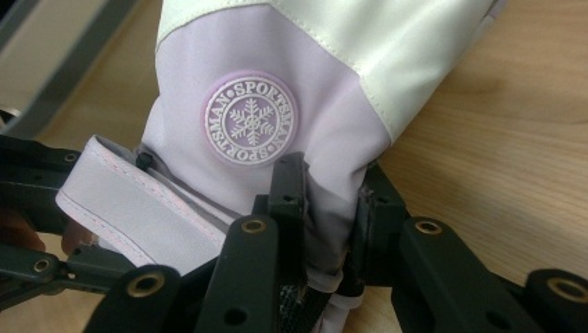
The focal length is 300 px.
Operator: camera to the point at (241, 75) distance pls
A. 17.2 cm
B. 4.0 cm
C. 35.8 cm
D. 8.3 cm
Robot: D.
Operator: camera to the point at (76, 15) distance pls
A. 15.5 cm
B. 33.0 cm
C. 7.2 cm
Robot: B.
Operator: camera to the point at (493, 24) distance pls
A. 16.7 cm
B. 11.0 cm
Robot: A.
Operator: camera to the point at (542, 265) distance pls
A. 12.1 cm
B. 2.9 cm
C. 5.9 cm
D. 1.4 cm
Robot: A.
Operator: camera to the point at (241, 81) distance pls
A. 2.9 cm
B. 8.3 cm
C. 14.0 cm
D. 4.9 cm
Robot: B.
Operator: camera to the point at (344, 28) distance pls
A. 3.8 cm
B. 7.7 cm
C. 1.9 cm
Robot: B.
